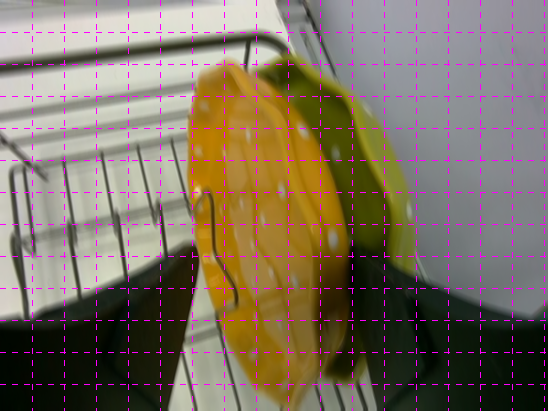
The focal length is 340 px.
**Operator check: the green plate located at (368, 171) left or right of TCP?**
right

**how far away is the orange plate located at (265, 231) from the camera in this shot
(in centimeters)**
17.7 cm

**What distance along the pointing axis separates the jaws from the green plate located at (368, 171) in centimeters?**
1.8 cm

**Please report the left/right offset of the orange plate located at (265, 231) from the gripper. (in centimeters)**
0.3 cm left

